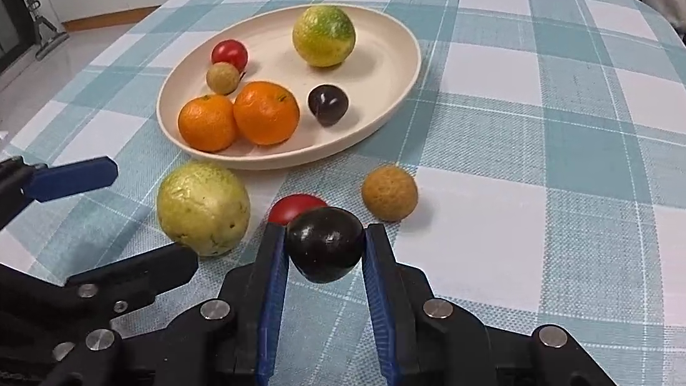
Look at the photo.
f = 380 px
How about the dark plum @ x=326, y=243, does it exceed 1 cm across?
yes
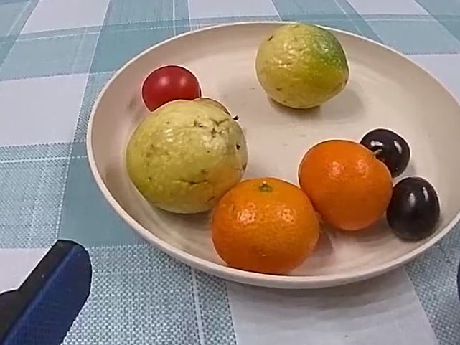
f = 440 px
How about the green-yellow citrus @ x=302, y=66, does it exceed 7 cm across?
no
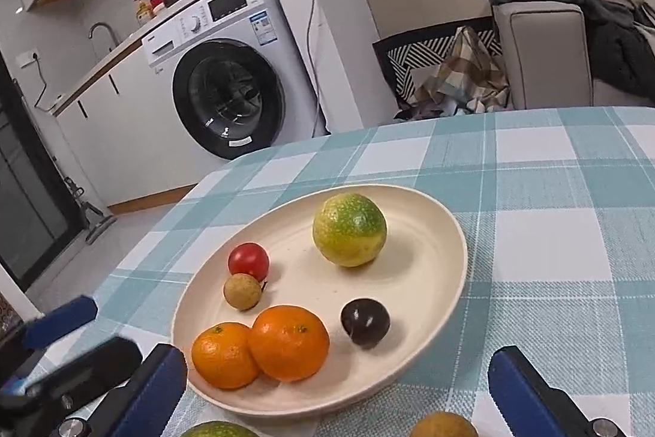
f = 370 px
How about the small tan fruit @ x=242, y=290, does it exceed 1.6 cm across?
yes
